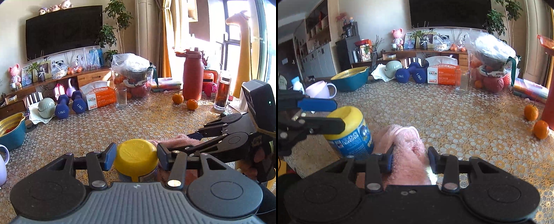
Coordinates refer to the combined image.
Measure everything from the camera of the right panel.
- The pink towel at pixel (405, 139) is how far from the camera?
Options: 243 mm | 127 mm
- 127 mm
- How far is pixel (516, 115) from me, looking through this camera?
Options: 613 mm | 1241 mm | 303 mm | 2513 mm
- 303 mm
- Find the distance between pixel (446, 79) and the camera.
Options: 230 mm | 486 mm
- 486 mm
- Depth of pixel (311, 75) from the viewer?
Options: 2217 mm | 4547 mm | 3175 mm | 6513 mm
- 3175 mm
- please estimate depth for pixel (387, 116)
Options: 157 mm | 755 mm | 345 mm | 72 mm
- 345 mm
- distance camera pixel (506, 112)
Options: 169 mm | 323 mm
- 323 mm
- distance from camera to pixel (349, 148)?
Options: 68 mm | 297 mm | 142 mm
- 142 mm
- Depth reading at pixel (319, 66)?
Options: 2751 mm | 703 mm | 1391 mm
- 2751 mm
